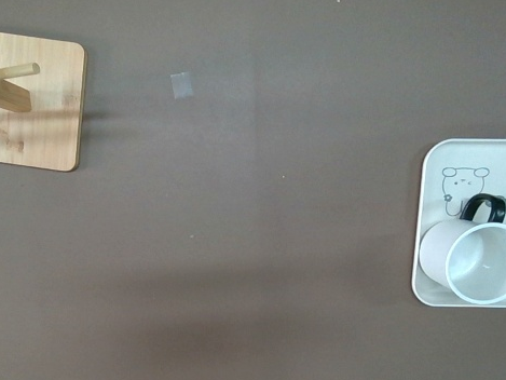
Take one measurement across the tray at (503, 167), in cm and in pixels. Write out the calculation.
Real span: about 21.4 cm
Edges: (478, 307), (480, 140)
Span in the image = sqrt((480 - 478)^2 + (307 - 140)^2) = 167 px
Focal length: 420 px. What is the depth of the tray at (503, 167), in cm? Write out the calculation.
Depth = focal length * real span / span in the image = 420 * 21.4 / 167 = 53.8 cm
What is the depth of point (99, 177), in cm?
55.7
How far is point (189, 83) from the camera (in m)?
0.531
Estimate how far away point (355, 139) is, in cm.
53.6
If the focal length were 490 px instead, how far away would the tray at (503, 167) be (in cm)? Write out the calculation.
Depth = focal length * real span / span in the image = 490 * 21.4 / 167 = 62.8 cm
